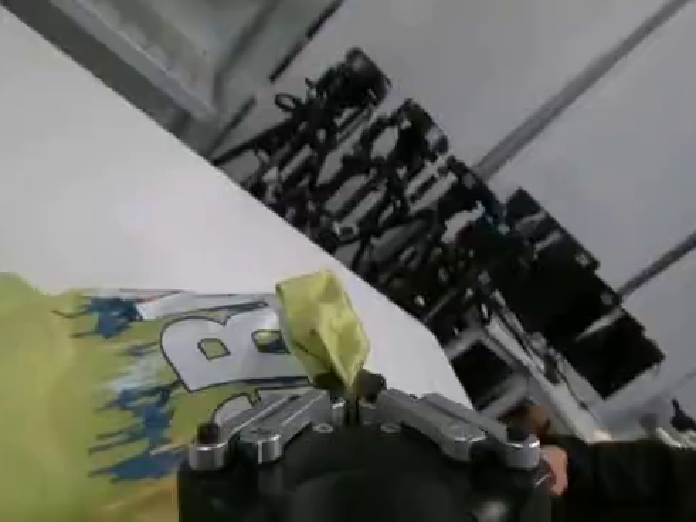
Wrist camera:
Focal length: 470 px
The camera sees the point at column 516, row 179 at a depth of 2.09 metres.
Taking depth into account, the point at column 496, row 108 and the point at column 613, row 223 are 0.95 metres apart.
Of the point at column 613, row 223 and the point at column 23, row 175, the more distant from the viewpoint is the point at column 613, row 223.
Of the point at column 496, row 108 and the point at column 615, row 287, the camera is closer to the point at column 496, row 108.
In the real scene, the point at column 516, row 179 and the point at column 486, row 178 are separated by 0.17 metres, point to point.
